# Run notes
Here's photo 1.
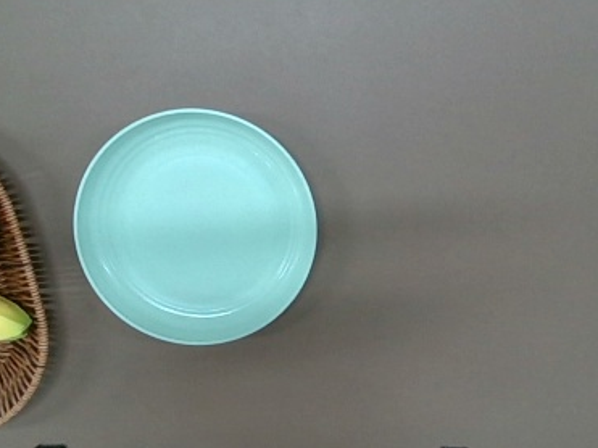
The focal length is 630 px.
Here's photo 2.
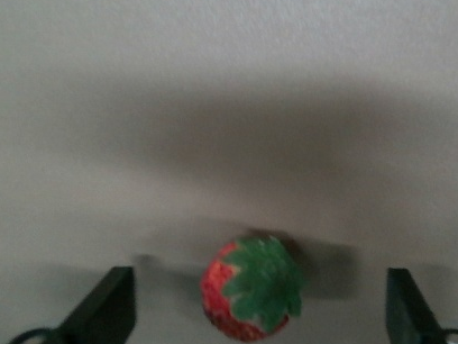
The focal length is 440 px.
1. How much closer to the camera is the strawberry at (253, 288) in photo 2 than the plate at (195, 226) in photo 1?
0.394 m
